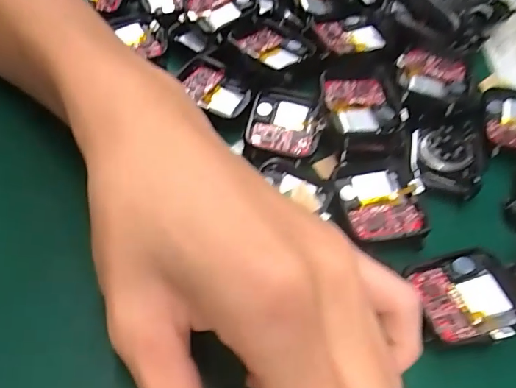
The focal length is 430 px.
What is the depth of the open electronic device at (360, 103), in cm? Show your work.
Opposite edges: (322, 101), (400, 101)
Real size ≈ 3.9 cm
Apparent size = 400 - 322 = 78 px
Distance from the camera = focal length · real size / apparent size = 430 · 3.9 / 78 = 21.5 cm
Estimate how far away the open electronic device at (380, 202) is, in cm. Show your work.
Opposite edges: (336, 213), (425, 213)
Real size ≈ 4.1 cm
Apparent size = 425 - 336 = 89 px
Distance from the camera = focal length · real size / apparent size = 430 · 4.1 / 89 = 19.8 cm
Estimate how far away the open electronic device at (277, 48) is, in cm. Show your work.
Opposite edges: (229, 36), (314, 49)
Real size ≈ 4.8 cm
Apparent size = √((314 - 229)² + (49 - 36)²) = 86 px
Distance from the camera = focal length · real size / apparent size = 430 · 4.8 / 86 = 24.0 cm
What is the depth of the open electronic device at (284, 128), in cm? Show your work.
Opposite edges: (246, 125), (324, 125)
Real size ≈ 4.0 cm
Apparent size = 324 - 246 = 78 px
Distance from the camera = focal length · real size / apparent size = 430 · 4.0 / 78 = 22.1 cm
